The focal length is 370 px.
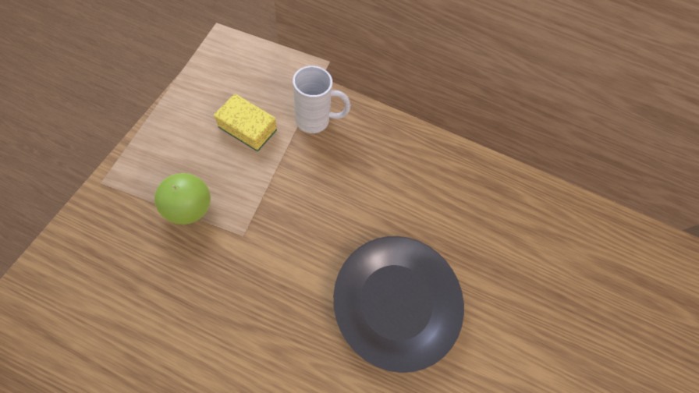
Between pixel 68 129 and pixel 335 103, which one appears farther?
pixel 68 129

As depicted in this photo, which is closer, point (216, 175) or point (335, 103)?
point (216, 175)

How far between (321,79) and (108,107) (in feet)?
3.952

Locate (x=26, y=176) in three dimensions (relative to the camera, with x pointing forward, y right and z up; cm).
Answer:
(130.9, -114.0, 7.0)

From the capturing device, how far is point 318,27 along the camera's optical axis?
3.311ft

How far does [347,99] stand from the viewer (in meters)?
0.648

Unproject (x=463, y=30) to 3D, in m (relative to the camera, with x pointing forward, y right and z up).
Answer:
(0.840, 0.257, 0.375)

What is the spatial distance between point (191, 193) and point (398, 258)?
1.126 ft

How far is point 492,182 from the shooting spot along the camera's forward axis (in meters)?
0.709

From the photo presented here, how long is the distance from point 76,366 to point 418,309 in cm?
50.0

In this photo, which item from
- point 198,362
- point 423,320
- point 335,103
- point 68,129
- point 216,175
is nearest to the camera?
point 198,362

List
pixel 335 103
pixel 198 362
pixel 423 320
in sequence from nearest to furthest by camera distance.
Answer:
pixel 198 362 → pixel 423 320 → pixel 335 103

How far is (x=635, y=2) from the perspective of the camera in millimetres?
657

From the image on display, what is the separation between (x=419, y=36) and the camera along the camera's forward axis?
900 mm

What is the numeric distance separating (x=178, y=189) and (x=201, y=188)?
0.111ft

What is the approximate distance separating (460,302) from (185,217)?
447mm

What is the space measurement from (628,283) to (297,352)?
0.582m

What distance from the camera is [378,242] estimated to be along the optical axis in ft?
2.012

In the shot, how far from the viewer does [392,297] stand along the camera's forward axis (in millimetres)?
597

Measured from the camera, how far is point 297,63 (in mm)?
775

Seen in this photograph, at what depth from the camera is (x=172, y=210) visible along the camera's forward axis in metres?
0.555

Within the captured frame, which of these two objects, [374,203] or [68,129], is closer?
[374,203]

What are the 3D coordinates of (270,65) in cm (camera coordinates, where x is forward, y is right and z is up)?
(76.6, -16.3, 27.1)
